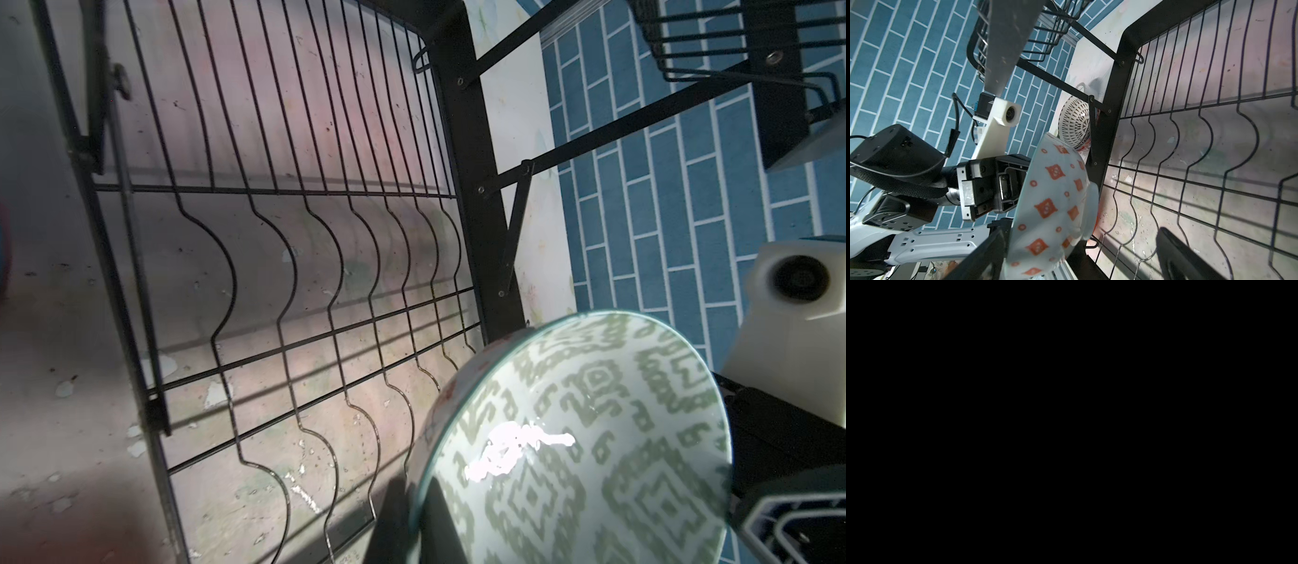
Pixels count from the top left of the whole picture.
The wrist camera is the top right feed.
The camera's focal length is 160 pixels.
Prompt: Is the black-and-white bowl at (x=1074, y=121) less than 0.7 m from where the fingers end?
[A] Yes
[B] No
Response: A

